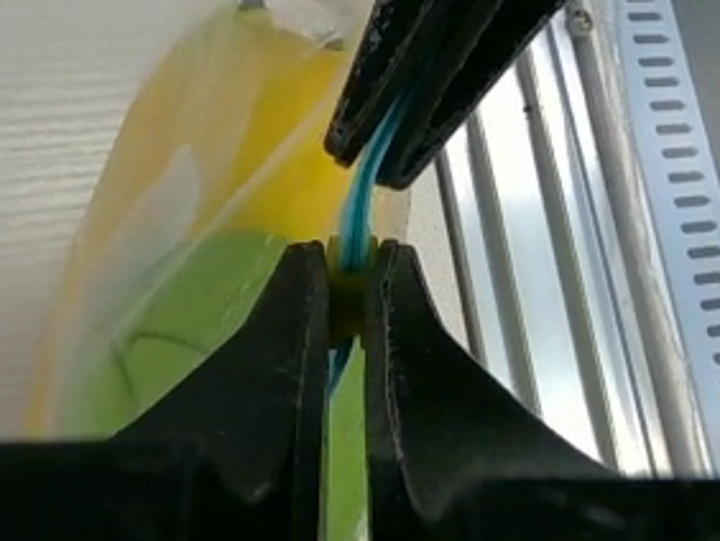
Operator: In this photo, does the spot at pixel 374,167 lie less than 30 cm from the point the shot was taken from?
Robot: yes
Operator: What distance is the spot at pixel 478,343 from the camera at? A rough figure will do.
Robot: 39 cm
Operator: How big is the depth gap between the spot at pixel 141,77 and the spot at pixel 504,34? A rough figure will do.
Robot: 25 cm
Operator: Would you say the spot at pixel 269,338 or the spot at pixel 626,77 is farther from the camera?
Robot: the spot at pixel 626,77
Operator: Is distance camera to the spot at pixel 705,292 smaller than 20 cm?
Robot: no
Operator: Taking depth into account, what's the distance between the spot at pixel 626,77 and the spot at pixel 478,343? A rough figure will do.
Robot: 14 cm
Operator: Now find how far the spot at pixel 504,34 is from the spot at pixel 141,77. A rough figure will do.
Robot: 27 cm
